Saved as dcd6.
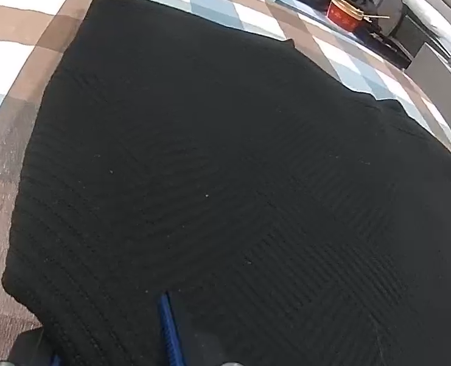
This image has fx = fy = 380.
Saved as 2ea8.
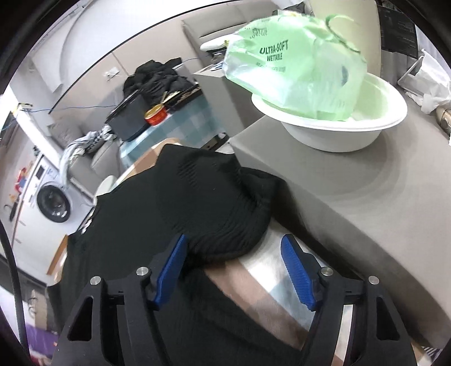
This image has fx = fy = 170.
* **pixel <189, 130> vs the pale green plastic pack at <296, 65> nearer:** the pale green plastic pack at <296, 65>
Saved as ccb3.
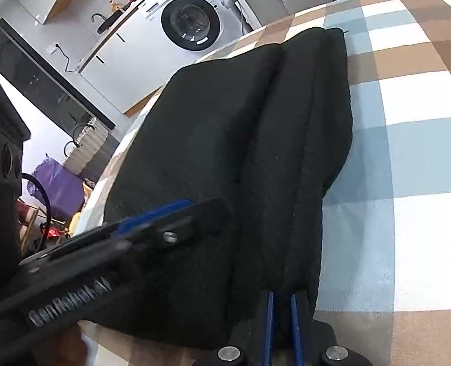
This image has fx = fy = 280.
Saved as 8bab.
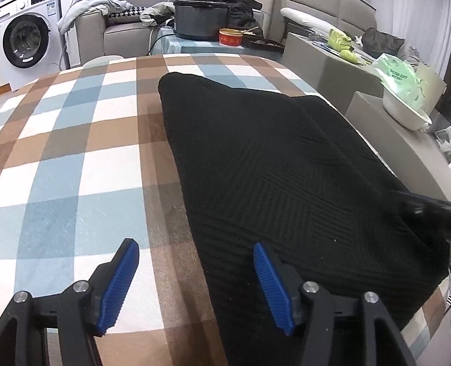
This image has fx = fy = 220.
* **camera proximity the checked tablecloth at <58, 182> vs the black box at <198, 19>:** the checked tablecloth
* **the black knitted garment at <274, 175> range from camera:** 19.6 cm
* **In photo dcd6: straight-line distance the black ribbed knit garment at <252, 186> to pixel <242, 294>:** 6.6 cm
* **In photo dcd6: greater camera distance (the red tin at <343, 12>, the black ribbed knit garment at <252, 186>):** the red tin
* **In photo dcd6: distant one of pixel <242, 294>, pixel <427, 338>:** pixel <427, 338>
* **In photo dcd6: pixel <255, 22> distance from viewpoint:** 52.3 cm
